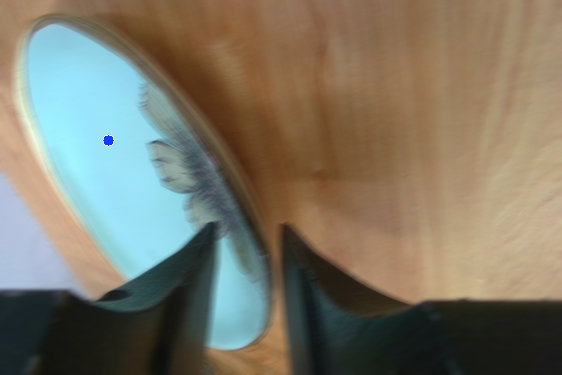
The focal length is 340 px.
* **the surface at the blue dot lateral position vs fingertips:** left 8.1 cm
